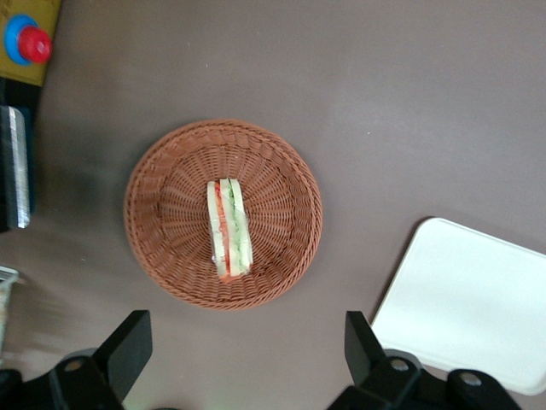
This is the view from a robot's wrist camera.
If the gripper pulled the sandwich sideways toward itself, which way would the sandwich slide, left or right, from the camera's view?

right

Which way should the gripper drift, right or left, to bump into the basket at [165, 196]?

left

